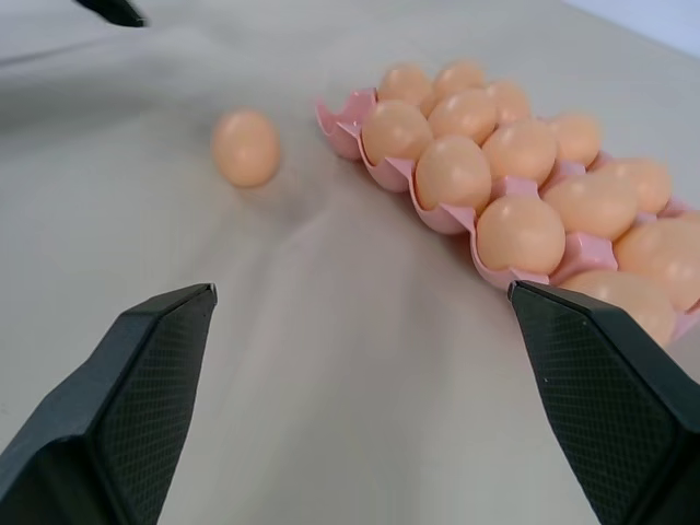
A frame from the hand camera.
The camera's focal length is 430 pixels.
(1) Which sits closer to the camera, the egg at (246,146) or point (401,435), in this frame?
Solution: point (401,435)
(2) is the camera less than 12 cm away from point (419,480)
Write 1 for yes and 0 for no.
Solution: 0
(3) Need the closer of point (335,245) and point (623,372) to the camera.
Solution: point (623,372)
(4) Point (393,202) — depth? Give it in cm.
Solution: 26.0
